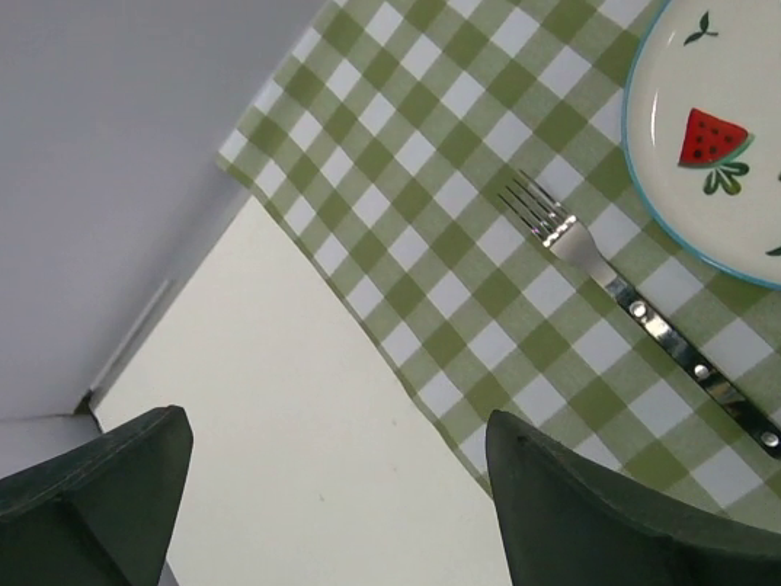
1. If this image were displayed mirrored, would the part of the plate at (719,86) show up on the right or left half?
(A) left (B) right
(A) left
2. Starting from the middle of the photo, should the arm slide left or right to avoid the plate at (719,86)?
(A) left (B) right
(A) left
